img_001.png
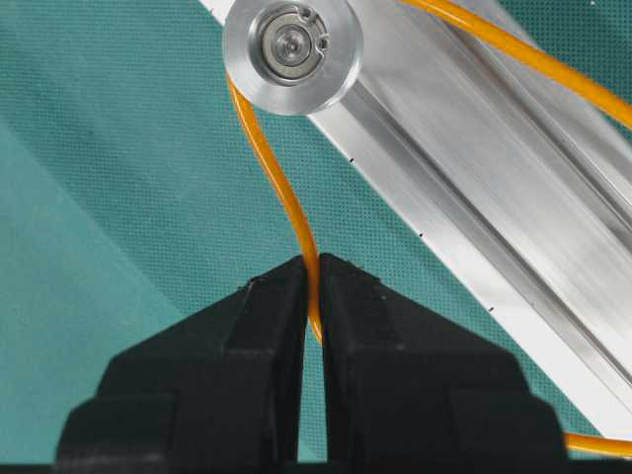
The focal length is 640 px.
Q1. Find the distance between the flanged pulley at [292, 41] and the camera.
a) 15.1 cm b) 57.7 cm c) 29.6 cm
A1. a) 15.1 cm

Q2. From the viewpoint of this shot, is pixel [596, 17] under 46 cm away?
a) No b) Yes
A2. b) Yes

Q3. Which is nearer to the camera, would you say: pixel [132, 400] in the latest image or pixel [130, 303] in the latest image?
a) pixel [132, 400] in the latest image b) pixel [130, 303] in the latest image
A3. a) pixel [132, 400] in the latest image

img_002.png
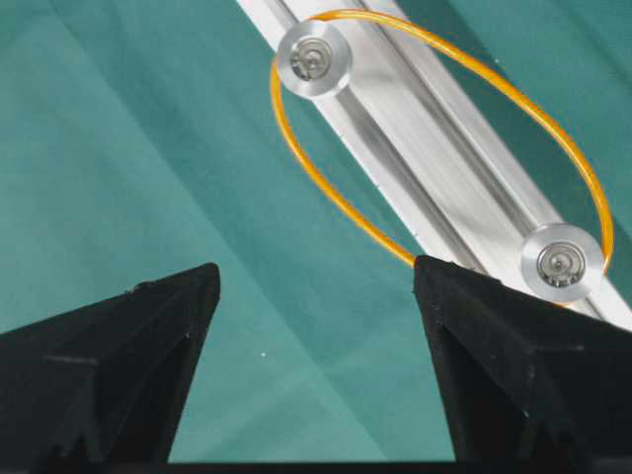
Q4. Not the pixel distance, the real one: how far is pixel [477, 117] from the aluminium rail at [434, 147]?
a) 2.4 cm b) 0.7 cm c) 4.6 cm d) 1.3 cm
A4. a) 2.4 cm

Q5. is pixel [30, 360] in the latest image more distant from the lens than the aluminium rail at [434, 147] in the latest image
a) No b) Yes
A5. a) No

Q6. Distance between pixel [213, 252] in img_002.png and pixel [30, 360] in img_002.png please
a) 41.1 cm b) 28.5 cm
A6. b) 28.5 cm

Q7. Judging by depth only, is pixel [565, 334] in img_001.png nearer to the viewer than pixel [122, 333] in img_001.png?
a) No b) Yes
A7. b) Yes

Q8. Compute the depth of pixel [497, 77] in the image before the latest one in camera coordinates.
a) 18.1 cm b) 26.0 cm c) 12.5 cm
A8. a) 18.1 cm

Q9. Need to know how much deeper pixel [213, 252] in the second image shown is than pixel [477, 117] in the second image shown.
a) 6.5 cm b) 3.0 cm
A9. a) 6.5 cm

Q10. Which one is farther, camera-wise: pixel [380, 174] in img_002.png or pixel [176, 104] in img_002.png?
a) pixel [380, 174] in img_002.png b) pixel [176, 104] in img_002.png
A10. b) pixel [176, 104] in img_002.png

